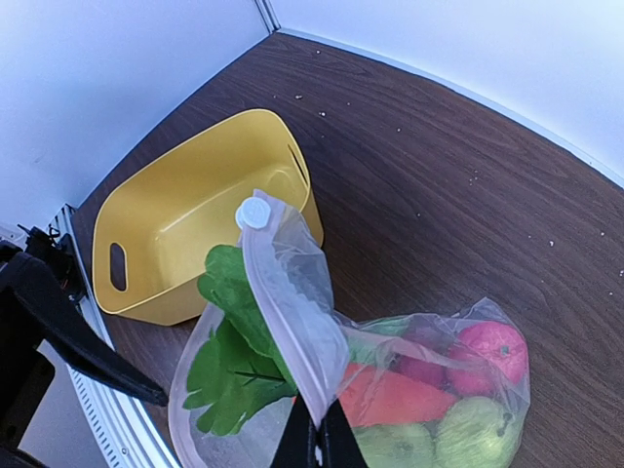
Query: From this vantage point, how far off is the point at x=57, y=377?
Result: 17.6 inches
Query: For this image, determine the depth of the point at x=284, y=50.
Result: 27.2 inches
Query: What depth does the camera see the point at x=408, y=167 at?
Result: 17.8 inches
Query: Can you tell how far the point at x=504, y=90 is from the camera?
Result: 17.3 inches
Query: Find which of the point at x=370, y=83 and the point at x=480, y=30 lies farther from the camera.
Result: the point at x=370, y=83
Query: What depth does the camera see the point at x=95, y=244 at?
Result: 15.4 inches
